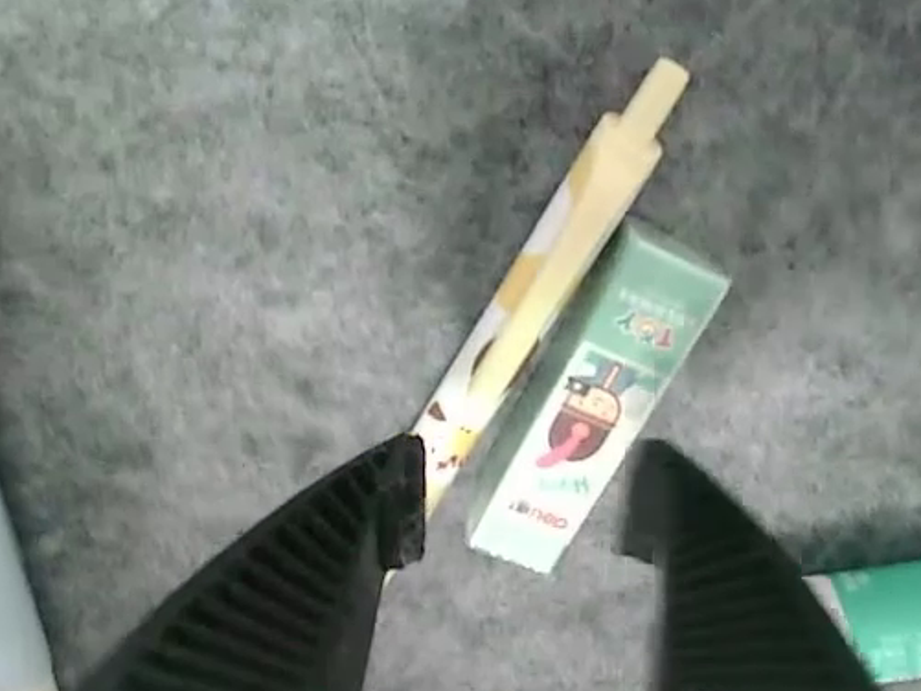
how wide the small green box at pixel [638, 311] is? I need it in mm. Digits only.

20

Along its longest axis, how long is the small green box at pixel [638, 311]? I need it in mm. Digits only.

59

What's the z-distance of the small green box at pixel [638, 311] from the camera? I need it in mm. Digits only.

123

